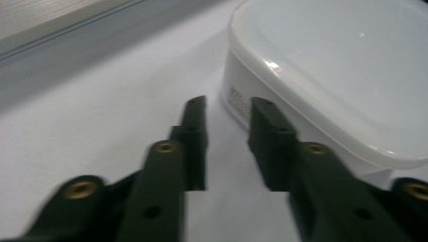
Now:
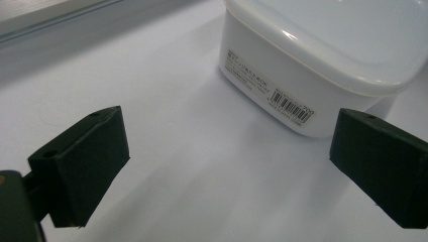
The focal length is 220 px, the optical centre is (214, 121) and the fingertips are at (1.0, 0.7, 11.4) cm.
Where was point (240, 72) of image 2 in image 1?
[244, 110]
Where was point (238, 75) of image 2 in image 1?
[242, 112]
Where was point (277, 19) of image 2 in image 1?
[281, 64]
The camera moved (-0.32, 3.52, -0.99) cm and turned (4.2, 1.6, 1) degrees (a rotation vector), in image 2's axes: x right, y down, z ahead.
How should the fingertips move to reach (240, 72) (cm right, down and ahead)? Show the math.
Match in image 1: (244, 110)
Lens distortion: small
With the camera's turn undone = (244, 110) rotated by (-4.2, -1.6, -1) degrees = (238, 126)
Shift in y = 126 - 72 = 54 px
Pixels from centre = 126 - 121 = 5 px
Depth = (focal length · move down - pixels from centre · move ahead) / shift = (220 · 3.52 - 5 · (-0.99)) / 54 = (774.4 - (-4.95)) / 54 = 779.35 / 54 = 14.4 cm
Right of the camera = (x - centre x) · depth / focal length = (240 - 214) · 14.4 / 220 = 1.7 cm
Down from the camera = (y - centre y) · depth / focal length = (72 - 121) · 14.4 / 220 = -3.2 cm
Offset = (right, down, depth) - fingertips = (1.7, -3.2, 14.4) - (1.0, 0.7, 11.4) = (0.7, -3.9, 3.0) cm
If I closed now, would that point be between the fingertips? no
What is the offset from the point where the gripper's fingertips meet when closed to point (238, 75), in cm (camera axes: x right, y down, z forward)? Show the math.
Match in image 1: (242, 112)
Lens distortion: small
With the camera's turn undone = (242, 112) rotated by (-4.2, -1.6, -1) degrees = (236, 128)
Shift in y = 128 - 75 = 53 px
Pixels from centre = 128 - 121 = 7 px
Depth = (focal length · move down - pixels from centre · move ahead) / shift = (220 · 3.52 - 7 · (-0.99)) / 53 = (774.4 - (-6.93)) / 53 = 781.33 / 53 = 14.7 cm
Right of the camera = (x - centre x) · depth / focal length = (238 - 214) · 14.7 / 220 = 1.6 cm
Down from the camera = (y - centre y) · depth / focal length = (75 - 121) · 14.7 / 220 = -3.1 cm
Offset = (right, down, depth) - fingertips = (1.6, -3.1, 14.7) - (1.0, 0.7, 11.4) = (0.6, -3.8, 3.3) cm
If I closed now, would that point be between the fingertips? no
